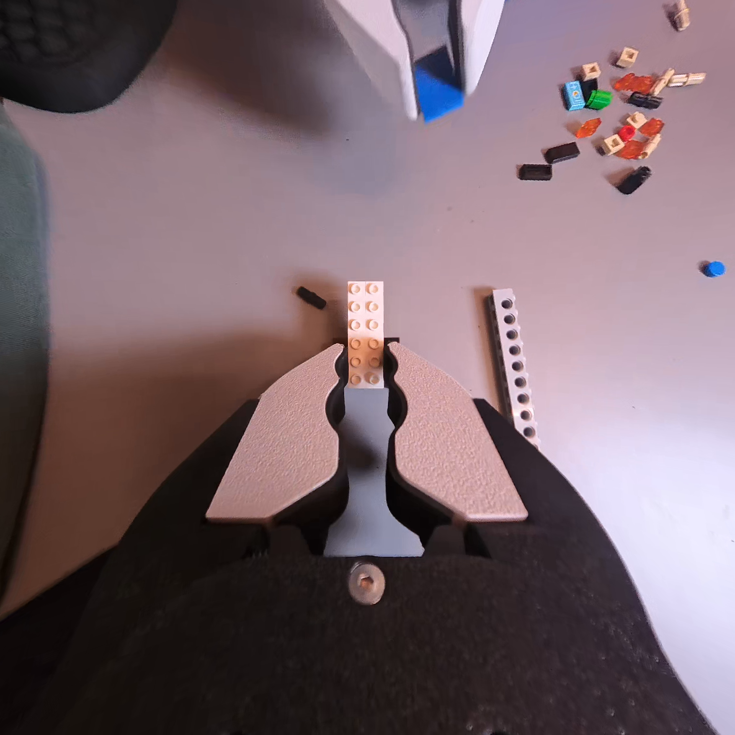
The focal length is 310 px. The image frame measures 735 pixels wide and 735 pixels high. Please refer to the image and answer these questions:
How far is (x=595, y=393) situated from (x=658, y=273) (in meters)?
0.07

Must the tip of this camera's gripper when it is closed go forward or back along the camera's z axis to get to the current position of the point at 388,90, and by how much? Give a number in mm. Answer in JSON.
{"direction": "back", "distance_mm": 24}

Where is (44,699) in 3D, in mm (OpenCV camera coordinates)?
(-44, 45, 41)

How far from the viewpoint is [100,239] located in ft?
0.58

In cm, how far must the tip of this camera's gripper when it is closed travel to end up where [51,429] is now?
17.1

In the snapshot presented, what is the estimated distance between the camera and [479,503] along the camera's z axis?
2.59 inches

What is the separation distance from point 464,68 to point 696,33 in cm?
19.4

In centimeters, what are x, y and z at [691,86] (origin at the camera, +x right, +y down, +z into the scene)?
(18.7, -16.2, 17.8)

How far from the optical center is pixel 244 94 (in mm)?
186

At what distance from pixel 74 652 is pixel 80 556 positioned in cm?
15.4

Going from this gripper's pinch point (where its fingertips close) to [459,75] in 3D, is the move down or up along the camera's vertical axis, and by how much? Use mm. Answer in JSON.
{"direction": "up", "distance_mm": 103}

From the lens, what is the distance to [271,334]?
16.6 centimetres

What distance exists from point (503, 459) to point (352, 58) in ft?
0.80

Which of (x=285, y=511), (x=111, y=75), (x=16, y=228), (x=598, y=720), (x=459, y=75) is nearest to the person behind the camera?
(x=598, y=720)

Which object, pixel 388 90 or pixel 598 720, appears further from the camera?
pixel 388 90

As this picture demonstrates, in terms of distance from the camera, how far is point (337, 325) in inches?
6.52

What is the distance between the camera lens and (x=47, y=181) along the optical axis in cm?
18.2

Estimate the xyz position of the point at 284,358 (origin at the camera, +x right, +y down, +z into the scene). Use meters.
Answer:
(-0.044, -0.005, 0.164)

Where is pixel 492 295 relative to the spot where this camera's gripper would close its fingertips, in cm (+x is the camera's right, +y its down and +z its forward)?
(6.5, -2.9, 1.6)

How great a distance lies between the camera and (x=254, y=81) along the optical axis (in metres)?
0.19

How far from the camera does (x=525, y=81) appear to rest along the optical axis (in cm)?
18.2

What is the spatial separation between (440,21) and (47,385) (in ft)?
1.02

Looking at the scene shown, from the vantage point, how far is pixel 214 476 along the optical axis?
71mm

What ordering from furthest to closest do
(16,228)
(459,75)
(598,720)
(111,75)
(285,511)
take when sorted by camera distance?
(111,75) > (16,228) > (459,75) > (285,511) > (598,720)

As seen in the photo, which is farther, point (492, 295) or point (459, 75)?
point (492, 295)

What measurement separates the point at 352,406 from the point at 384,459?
31 millimetres

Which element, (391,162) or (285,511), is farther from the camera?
(391,162)
